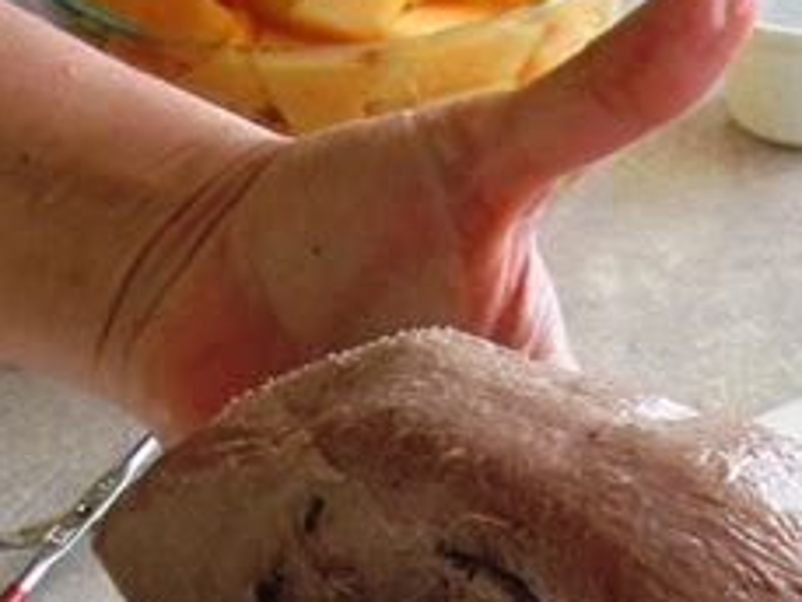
I'd like the distance from the camera to the glass bowl at x=369, y=64. In meters, please. 1.053
What size is the glass bowl at x=369, y=64 along its longest edge (meters)? 0.147
